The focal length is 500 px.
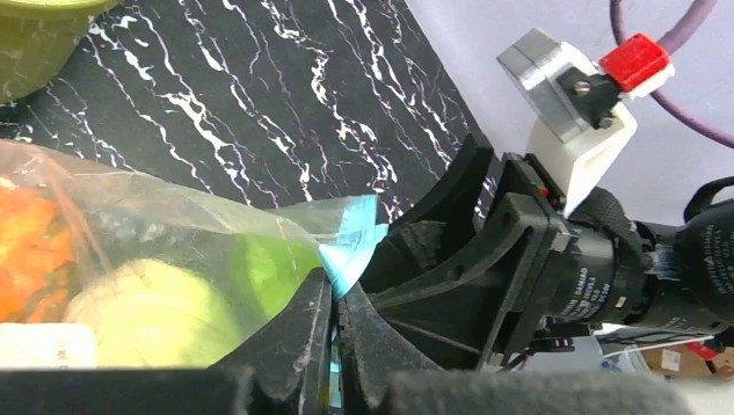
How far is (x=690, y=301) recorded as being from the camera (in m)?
0.241

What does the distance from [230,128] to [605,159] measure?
0.332 m

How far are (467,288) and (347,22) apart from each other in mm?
465

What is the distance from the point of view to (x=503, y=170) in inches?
10.12

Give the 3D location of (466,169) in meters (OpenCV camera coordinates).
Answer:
(0.052, -0.020, 0.267)

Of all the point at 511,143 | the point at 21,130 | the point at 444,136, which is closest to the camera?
the point at 21,130

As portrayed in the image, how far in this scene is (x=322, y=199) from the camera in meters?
0.507

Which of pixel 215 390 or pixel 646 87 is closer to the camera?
pixel 215 390

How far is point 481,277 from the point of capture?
8.78 inches

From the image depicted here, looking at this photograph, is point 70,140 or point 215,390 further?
point 70,140

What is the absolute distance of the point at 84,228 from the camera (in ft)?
0.798

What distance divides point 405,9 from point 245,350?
68.6cm

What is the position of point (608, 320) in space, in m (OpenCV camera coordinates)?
(0.119, 0.056, 0.253)

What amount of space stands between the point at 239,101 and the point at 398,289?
297mm

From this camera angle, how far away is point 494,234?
0.713ft

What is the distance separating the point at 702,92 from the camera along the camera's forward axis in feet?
2.049

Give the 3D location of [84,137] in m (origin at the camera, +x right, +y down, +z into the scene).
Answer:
(-0.212, -0.053, 0.363)

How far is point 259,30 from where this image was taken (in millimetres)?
508

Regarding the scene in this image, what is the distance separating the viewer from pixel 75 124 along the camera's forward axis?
0.361m

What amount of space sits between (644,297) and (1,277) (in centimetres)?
31.0

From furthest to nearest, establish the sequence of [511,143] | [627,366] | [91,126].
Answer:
1. [627,366]
2. [511,143]
3. [91,126]

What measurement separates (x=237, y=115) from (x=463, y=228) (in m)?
0.268

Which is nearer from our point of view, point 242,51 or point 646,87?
point 646,87
